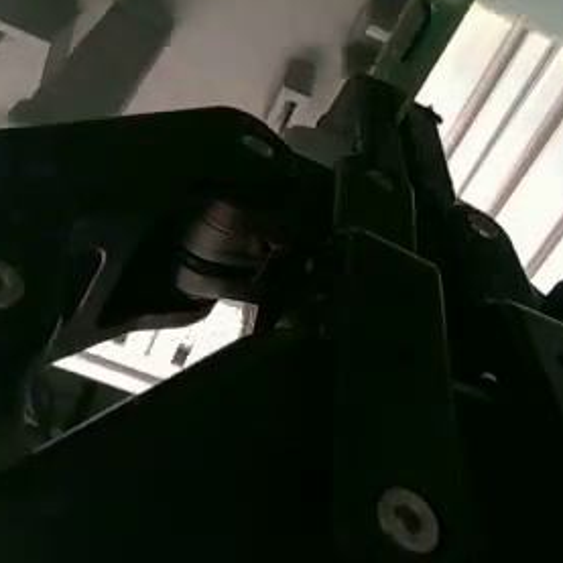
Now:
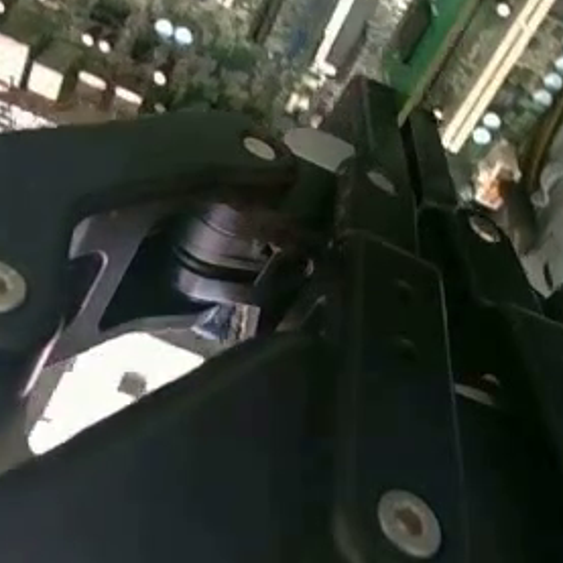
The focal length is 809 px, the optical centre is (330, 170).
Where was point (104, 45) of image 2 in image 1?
out of view
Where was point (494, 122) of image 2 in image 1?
out of view
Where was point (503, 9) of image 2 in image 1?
out of view
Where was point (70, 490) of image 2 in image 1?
on the gripper
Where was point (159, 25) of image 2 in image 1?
out of view
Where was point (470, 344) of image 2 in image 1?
on the gripper
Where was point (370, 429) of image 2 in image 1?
on the gripper
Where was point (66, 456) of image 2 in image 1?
on the gripper
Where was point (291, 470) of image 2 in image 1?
on the gripper
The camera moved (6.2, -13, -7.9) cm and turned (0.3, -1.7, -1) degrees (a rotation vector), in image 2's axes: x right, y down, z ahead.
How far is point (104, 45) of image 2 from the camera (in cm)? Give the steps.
In image 1: out of view, so can't triangulate
Estimated depth ≈ 36.7 cm
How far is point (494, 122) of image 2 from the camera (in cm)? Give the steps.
In image 1: out of view, so can't triangulate
Estimated depth ≈ 37.2 cm
